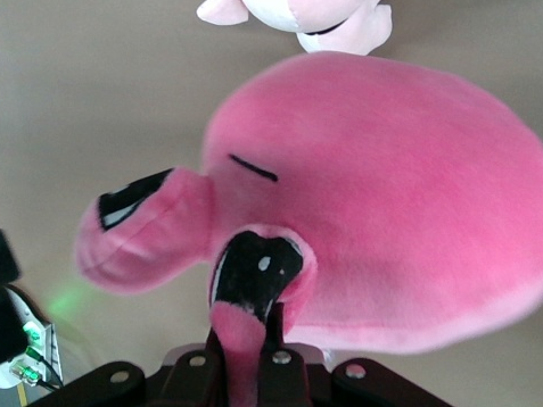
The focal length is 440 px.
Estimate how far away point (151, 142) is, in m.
0.62
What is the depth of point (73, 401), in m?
0.10
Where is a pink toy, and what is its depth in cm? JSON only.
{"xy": [371, 194], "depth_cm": 18.1}
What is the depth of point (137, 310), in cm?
74.7
